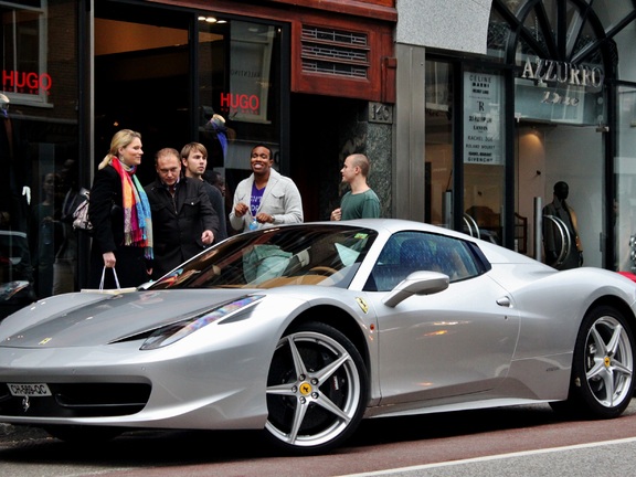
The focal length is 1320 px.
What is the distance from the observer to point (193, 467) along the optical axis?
6.69m

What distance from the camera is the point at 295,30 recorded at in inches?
573

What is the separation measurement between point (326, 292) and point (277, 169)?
7.16 meters

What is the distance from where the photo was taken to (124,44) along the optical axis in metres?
13.5

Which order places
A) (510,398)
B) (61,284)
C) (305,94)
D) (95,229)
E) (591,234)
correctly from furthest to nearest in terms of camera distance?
1. (591,234)
2. (305,94)
3. (61,284)
4. (95,229)
5. (510,398)

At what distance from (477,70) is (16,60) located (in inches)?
276

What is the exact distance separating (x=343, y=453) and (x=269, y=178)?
4862 millimetres

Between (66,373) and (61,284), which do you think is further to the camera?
(61,284)

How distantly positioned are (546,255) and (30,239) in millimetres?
8590

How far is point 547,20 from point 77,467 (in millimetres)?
12569

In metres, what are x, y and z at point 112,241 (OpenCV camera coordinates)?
(-1.55, 0.02, 9.95)

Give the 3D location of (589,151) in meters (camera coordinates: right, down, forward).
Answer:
(3.94, -1.26, 19.25)

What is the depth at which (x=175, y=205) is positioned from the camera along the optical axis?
414 inches

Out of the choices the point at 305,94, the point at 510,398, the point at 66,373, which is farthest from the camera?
the point at 305,94

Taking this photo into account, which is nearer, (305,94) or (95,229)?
(95,229)

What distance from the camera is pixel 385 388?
24.8ft

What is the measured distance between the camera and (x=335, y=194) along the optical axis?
1586 centimetres

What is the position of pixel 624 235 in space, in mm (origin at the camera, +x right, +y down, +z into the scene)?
(4600, -41, 19867)

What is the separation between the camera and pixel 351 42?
15.1 meters

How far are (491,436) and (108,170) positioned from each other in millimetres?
3732

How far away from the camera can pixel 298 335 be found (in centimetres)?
705

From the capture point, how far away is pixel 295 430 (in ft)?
22.9

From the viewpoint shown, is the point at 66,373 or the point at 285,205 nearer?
the point at 66,373
